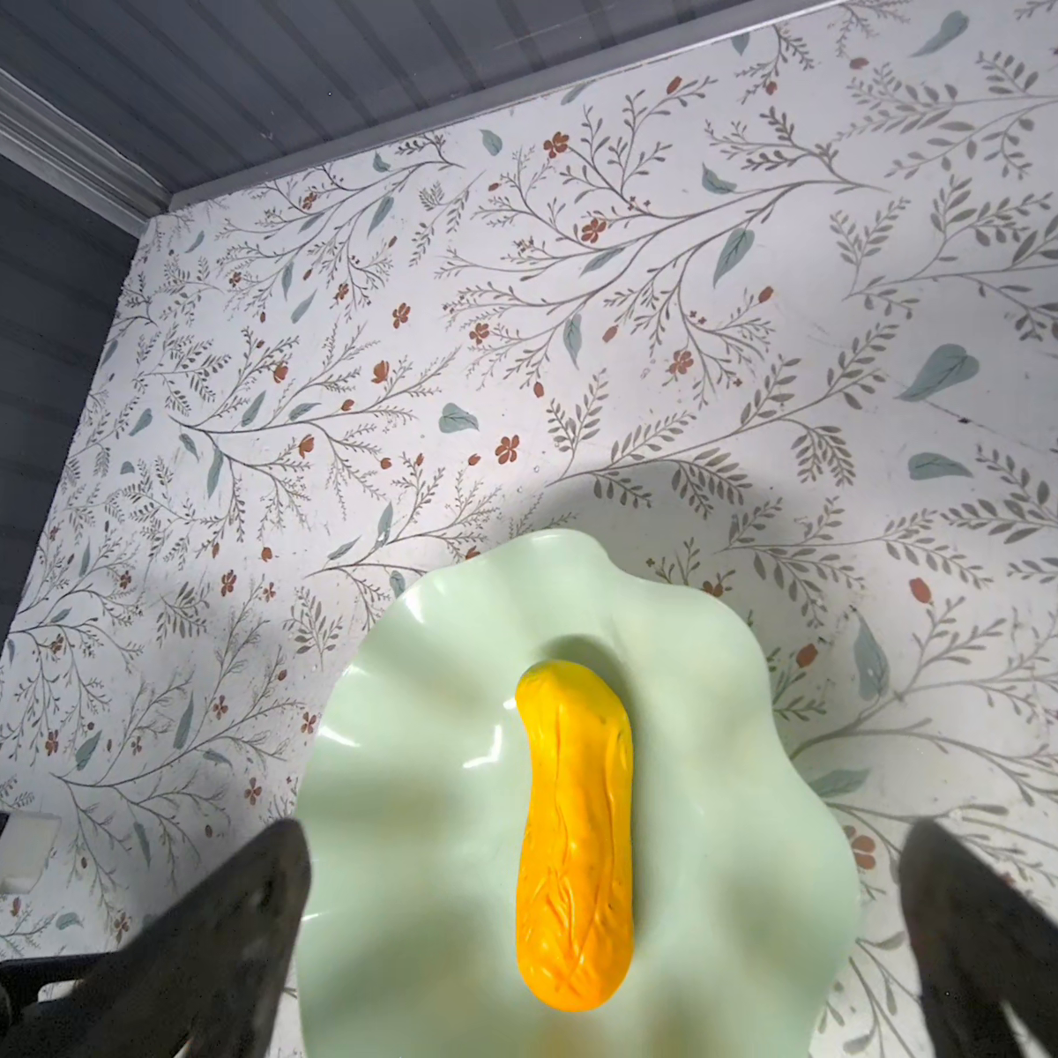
Looking at the picture, what's the actual width of the yellow-orange elongated fruit @ [575, 857]?
[A] 4.1 centimeters
[B] 2.1 centimeters
[A] 4.1 centimeters
For the log: distance between the yellow-orange elongated fruit @ [575, 857] and the pale green fruit bowl @ [416, 787]?
[A] 15.7 centimeters
[B] 9.4 centimeters
[C] 26.2 centimeters
[B] 9.4 centimeters
Which is further into the scene, the pale green fruit bowl @ [416, 787] or the yellow-orange elongated fruit @ [575, 857]?
[A] the pale green fruit bowl
[B] the yellow-orange elongated fruit
[A] the pale green fruit bowl
